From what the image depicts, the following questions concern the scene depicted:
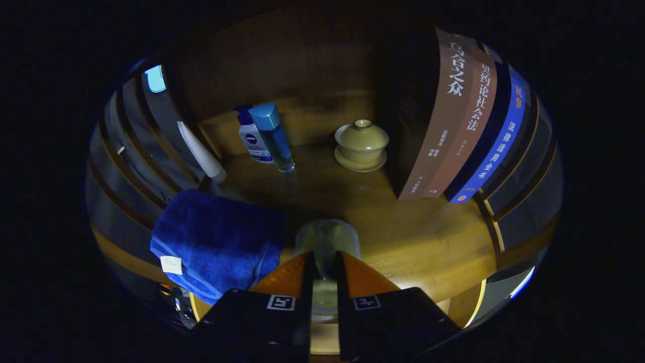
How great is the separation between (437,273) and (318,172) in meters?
0.256

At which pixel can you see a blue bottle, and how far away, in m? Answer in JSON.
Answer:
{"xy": [274, 138], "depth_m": 0.216}

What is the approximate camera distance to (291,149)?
32.3 centimetres

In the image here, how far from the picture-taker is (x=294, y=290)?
0.075 m

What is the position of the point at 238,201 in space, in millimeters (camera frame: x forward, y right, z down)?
(186, -111, 19)

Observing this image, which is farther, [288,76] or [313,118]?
[313,118]

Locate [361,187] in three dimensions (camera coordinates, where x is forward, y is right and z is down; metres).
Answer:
(0.248, 0.053, -0.002)

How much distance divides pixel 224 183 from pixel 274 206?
13.8cm

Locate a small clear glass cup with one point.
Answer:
(326, 237)

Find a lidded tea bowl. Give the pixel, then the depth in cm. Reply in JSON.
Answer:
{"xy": [361, 145], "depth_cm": 21.8}

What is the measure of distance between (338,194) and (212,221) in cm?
17.9

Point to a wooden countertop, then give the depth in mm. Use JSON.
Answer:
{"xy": [428, 242], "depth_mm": 178}

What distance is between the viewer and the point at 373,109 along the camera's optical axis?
25.1 cm

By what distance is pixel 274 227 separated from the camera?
179 mm

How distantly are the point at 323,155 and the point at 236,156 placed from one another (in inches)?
8.08

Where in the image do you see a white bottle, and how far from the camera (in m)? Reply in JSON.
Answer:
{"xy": [253, 142], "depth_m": 0.253}

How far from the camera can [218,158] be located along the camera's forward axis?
1.095 feet

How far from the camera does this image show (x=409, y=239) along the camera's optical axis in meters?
0.186

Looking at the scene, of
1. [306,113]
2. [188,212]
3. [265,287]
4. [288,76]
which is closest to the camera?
[265,287]

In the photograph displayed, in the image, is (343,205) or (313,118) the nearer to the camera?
(343,205)

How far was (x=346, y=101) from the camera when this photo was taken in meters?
0.239

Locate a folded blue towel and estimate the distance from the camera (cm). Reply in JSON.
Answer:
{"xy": [216, 242], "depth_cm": 14.4}

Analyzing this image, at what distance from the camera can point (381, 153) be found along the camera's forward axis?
24.7cm
